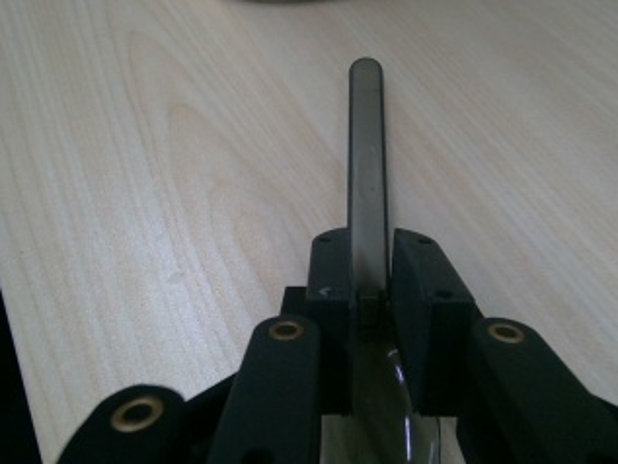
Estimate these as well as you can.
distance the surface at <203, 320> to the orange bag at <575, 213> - orange bag not found
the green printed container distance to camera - not found
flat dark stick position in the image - <365, 164>
